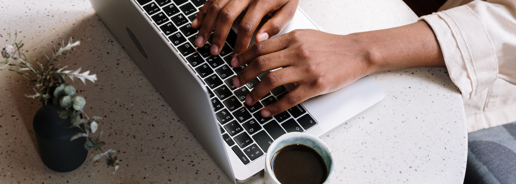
longest dimension the shirt cuff at pixel <465, 49> Answer: 0.131 metres.
What's the range from the camera to the shirt cuff at pixel <465, 49>? Answer: 0.590 metres.
